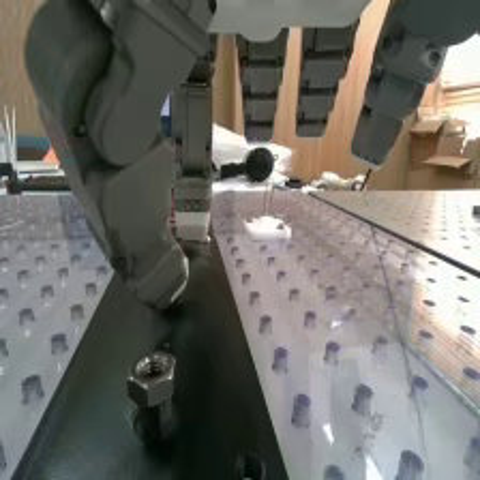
the metal nut est. width:
1.2 centimeters
distance camera to the metal nut:
8.4 centimeters
